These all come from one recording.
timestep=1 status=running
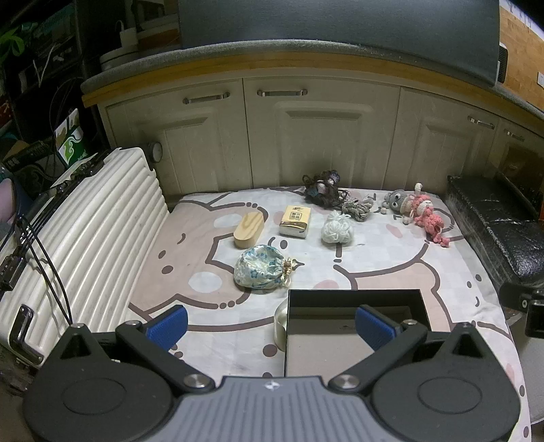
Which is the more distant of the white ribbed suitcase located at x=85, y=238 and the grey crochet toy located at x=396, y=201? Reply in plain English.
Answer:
It would be the grey crochet toy.
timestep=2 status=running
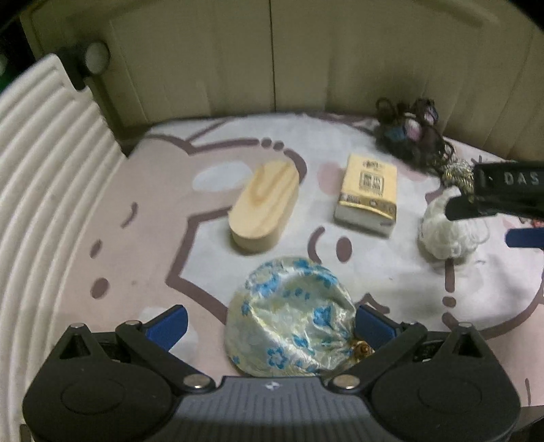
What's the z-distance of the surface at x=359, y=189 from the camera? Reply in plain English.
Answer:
Roughly 0.216 m from the viewpoint.
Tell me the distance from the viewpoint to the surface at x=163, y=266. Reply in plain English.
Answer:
Somewhere near 0.212 m.
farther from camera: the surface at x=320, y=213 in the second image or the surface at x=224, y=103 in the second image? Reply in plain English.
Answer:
The surface at x=224, y=103 in the second image is the farther one.
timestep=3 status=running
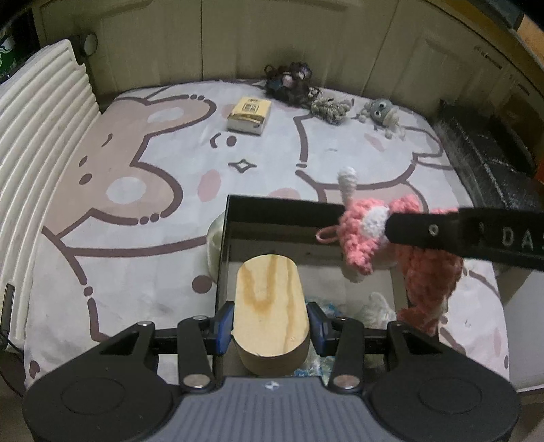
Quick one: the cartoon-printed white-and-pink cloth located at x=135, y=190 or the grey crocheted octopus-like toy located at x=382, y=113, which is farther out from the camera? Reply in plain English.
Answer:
The farther one is the grey crocheted octopus-like toy.
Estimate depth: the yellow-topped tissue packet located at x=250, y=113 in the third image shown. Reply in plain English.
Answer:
Depth: 0.347 m.
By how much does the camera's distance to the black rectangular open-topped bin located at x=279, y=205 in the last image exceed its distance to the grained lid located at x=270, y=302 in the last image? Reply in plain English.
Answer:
The black rectangular open-topped bin located at x=279, y=205 in the last image is 0.104 m farther back.
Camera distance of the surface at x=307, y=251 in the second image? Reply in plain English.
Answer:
0.209 m from the camera.
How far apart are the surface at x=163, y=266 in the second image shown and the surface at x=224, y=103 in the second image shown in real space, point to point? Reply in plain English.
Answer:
~0.249 m
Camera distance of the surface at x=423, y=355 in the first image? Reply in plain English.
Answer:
Estimated at 0.080 m.
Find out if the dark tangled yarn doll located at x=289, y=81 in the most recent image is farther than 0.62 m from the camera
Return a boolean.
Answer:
False
